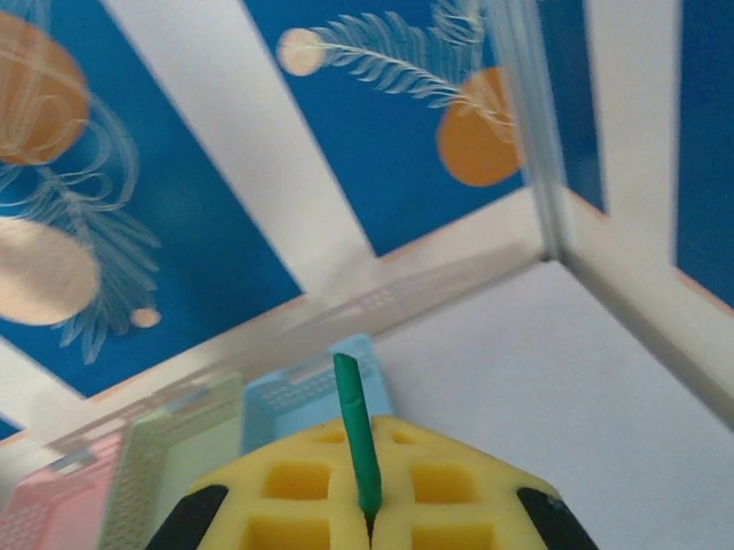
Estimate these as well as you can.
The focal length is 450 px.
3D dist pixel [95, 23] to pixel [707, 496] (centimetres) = 76.4
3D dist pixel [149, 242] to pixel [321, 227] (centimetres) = 23.5
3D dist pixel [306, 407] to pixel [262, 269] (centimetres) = 22.3
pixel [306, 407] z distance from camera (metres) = 0.695
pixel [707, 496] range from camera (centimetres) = 42.2
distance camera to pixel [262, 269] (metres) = 0.668
